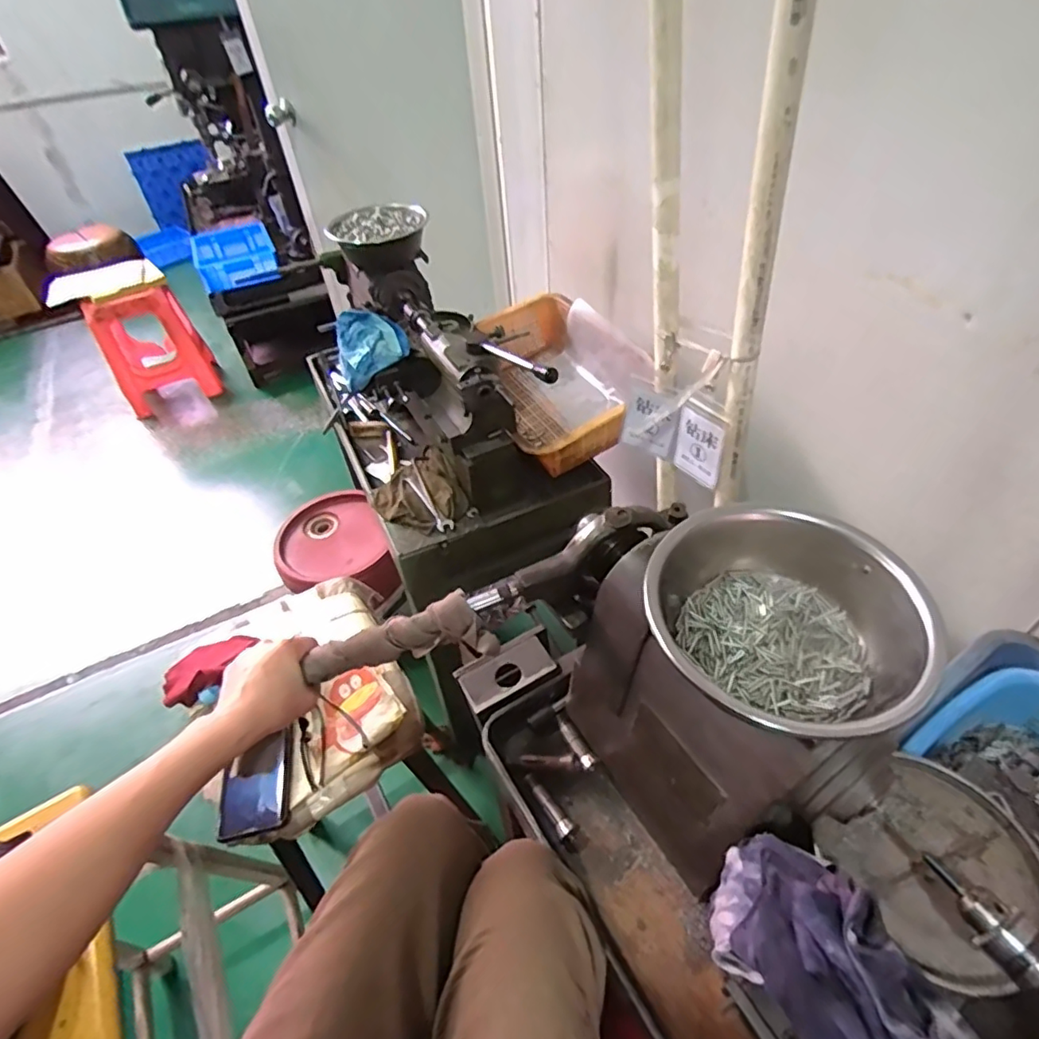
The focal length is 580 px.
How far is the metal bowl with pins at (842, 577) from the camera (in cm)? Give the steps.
Endpoints: (645, 618), (941, 618)
True span ≈ 20.6 cm
Span in pixels = 941 − 645 = 296 px
Depth = focal length × true span / span in pixels = 580 × 20.6 / 296 = 40.4 cm
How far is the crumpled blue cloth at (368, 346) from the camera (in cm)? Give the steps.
Endpoints: (355, 309), (355, 393)
True span ≈ 13.8 cm
Span in pixels = 393 − 309 = 84 px
Depth = focal length × true span / span in pixels = 580 × 13.8 / 84 = 95.3 cm
